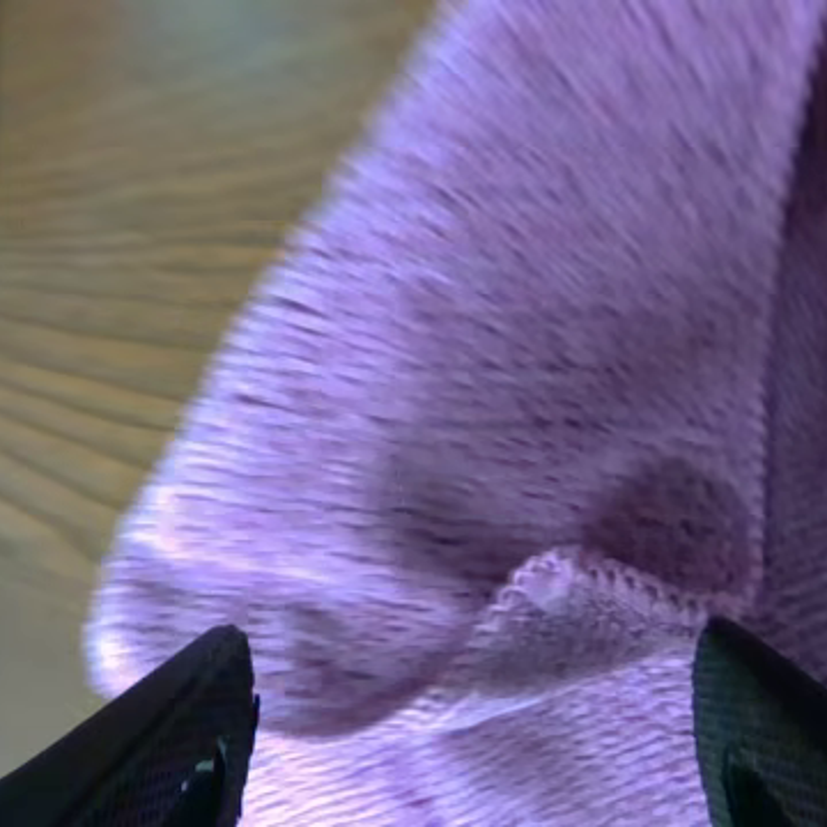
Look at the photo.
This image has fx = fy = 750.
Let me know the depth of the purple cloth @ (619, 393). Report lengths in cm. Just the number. 11.2
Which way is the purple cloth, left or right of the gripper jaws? right
